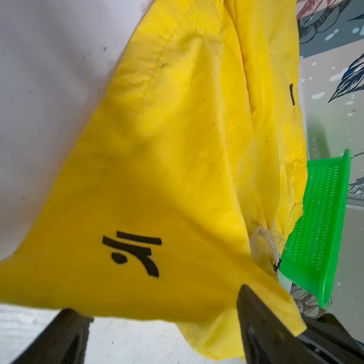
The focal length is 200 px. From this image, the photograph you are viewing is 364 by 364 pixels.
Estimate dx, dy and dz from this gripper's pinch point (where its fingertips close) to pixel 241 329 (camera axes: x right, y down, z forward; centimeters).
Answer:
(3.5, 1.1, -0.2)

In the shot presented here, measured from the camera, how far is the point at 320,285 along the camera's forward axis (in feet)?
1.536

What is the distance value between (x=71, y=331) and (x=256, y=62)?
0.907 ft

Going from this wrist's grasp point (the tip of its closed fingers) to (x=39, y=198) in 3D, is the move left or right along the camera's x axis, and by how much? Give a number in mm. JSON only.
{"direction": "left", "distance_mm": 69}

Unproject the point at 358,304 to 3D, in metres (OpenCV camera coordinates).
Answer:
(0.538, 0.352, 0.693)

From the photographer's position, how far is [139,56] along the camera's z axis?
13.8cm

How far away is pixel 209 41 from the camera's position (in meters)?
0.174

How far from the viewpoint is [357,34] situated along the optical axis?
17.65 inches

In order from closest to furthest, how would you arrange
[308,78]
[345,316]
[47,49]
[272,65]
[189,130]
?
1. [47,49]
2. [189,130]
3. [272,65]
4. [308,78]
5. [345,316]

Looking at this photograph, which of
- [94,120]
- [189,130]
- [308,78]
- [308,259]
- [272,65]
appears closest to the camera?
[94,120]

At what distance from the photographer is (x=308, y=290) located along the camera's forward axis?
1.657ft

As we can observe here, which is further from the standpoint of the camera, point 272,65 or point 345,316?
point 345,316

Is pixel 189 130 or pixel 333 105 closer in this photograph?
pixel 189 130

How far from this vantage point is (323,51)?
0.491 meters

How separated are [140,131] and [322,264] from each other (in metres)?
0.516

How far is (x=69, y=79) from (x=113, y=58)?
3.4 centimetres

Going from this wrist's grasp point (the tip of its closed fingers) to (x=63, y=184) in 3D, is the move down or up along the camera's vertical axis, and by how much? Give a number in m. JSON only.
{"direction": "up", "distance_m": 0.047}

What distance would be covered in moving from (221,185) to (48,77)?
0.445ft

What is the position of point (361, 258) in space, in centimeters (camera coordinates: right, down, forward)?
(58.8, 23.8, 74.5)

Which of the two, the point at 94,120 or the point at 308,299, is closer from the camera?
the point at 94,120

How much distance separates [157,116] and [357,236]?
918mm

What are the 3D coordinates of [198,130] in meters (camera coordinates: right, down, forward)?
(0.013, -0.039, 0.167)

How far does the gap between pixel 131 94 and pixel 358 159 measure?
0.820 m

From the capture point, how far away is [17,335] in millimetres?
106

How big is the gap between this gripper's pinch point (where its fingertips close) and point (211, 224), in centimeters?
8.1

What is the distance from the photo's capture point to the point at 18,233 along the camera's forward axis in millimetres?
101

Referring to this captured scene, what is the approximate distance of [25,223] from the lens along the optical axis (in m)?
0.102
